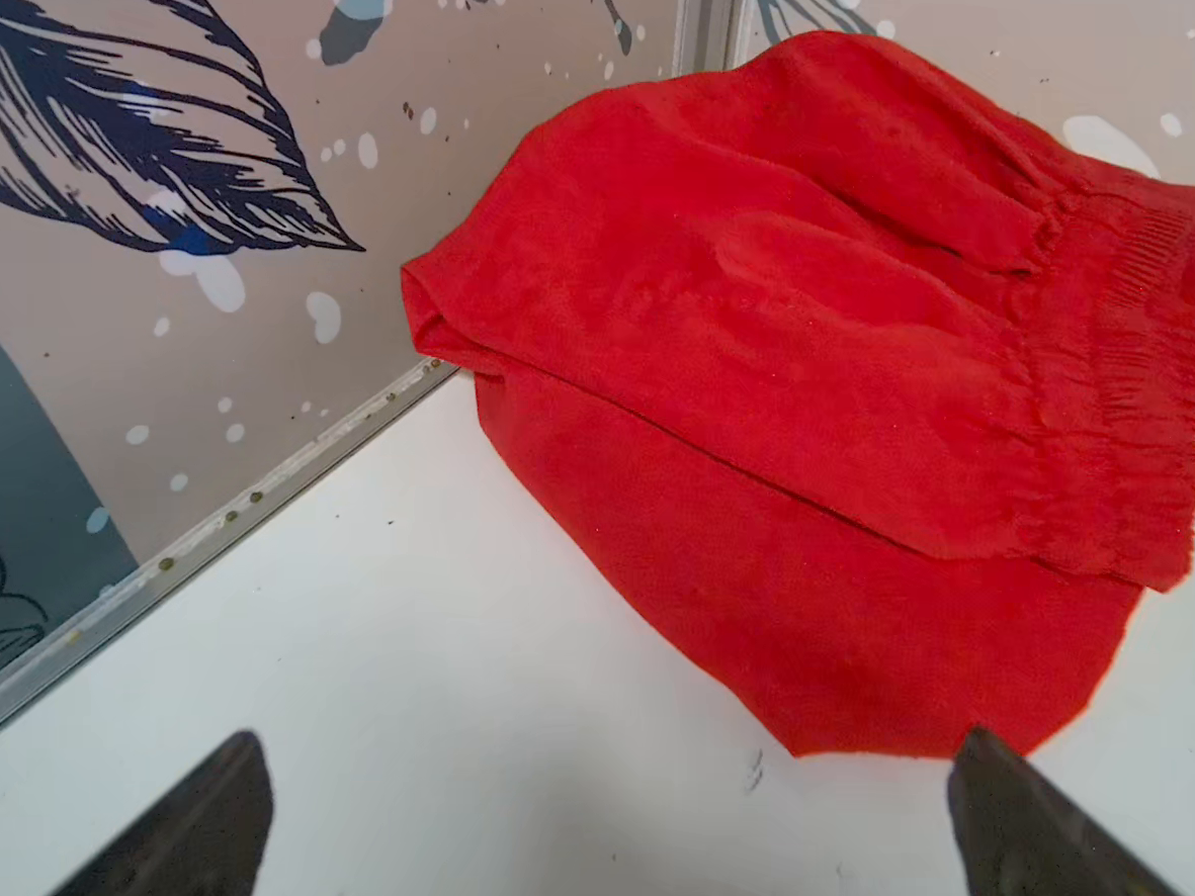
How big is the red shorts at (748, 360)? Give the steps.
Real size ≈ 25.4 cm
Edges: (446, 237), (1193, 541)
Size in pixels = √((1193 − 446)² + (541 − 237)²) = 806 px
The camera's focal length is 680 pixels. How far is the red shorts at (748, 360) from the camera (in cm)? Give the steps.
Distance from the camera = focal length × real size / size in pixels = 680 × 25.4 / 806 = 21.4 cm
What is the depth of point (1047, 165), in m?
0.28
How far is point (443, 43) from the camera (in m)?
0.33
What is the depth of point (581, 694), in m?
0.21
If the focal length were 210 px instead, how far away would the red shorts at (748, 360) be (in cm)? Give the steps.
Distance from the camera = focal length × real size / size in pixels = 210 × 25.4 / 806 = 6.6 cm
